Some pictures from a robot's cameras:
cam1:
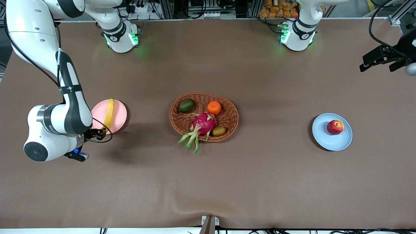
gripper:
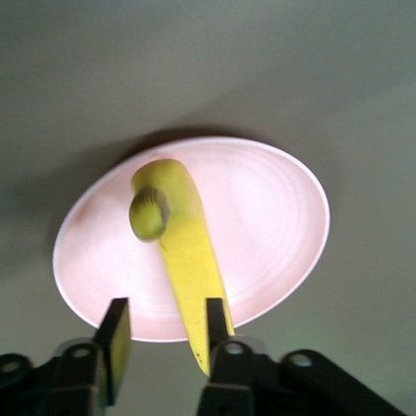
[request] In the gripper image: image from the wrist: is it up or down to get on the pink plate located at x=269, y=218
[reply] up
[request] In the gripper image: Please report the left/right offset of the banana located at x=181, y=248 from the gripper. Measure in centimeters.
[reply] right: 0.5 cm
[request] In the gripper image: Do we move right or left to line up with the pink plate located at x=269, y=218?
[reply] right
